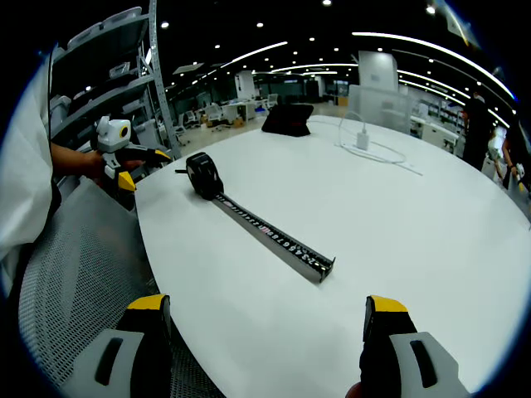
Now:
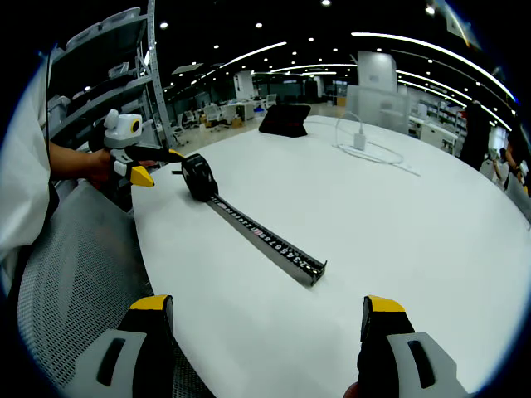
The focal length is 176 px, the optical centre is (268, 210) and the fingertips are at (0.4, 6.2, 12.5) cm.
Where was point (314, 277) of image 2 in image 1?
[323, 274]
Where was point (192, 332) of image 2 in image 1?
[193, 332]
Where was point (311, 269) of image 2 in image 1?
[320, 265]
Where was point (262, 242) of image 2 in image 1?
[270, 240]
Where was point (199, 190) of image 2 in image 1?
[204, 188]
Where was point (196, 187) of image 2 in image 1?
[201, 186]
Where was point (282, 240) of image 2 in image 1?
[290, 237]
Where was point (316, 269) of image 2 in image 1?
[324, 266]
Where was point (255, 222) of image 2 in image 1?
[263, 220]
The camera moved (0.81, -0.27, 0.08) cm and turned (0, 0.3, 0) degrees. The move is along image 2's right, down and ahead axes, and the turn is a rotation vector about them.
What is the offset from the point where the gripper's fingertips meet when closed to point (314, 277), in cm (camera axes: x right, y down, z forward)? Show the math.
Match in image 1: (323, 274)
Lens distortion: small
With the camera's turn undone = (323, 274) rotated by (0, -0.3, 0) degrees = (322, 274)
Disparity in x = 322 − 314 = 8 px, too small to triangulate
Depth ≈ 16.8 cm
Right of the camera ≈ 4.8 cm
Down from the camera ≈ 6.9 cm
Offset = (right, down, depth) − fingertips = (4.8, 6.9, 16.8) − (0.4, 6.2, 12.5) = (4.4, 0.7, 4.3) cm
Between the fingers? no
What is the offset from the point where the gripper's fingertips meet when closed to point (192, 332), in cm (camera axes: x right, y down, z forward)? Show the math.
Match in image 1: (193, 332)
Lens distortion: too large to triangulate
Depth ≈ 13.7 cm
Right of the camera ≈ -7.9 cm
Down from the camera ≈ 12.7 cm
Offset = (right, down, depth) − fingertips = (-7.9, 12.7, 13.7) − (0.4, 6.2, 12.5) = (-8.3, 6.5, 1.2) cm
Between the fingers? no
